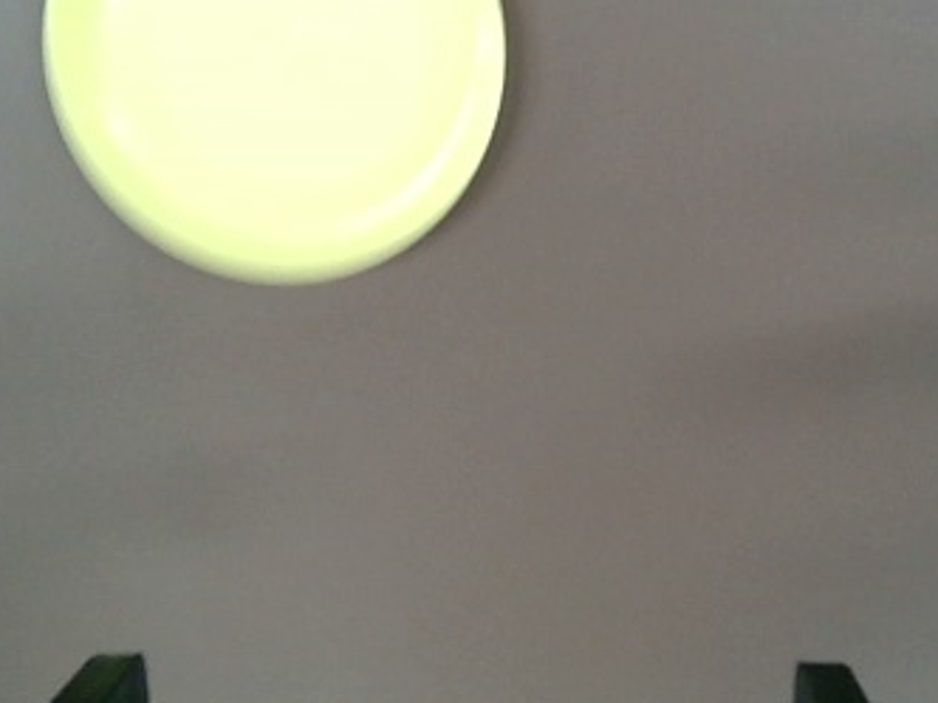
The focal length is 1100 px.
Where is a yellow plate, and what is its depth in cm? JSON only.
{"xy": [275, 12], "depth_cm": 44.7}
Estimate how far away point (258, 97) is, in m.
0.455
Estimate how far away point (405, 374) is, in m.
0.493
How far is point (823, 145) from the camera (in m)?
0.473
